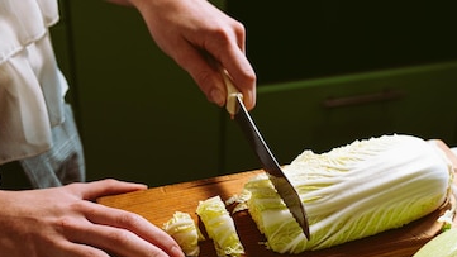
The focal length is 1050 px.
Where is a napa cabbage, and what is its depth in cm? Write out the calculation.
Location: (353, 193)
Endpoints: (252, 218), (452, 167)
Size in pixels = √((452 − 252)² + (218 − 167)²) = 206 px
True size ≈ 19.0 cm
Depth = focal length × true size / size in pixels = 1050 × 19.0 / 206 = 96.8 cm
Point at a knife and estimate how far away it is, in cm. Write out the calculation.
Location: (266, 156)
Endpoints: (223, 71), (309, 238)
Size in pixels = √((309 − 223)² + (238 − 71)²) = 188 px
True size ≈ 17.0 cm
Depth = focal length × true size / size in pixels = 1050 × 17.0 / 188 = 94.9 cm
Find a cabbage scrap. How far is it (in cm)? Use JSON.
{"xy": [220, 228], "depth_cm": 95.0}
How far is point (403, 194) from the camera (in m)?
0.963
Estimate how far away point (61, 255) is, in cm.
90.9
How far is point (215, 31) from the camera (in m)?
1.040
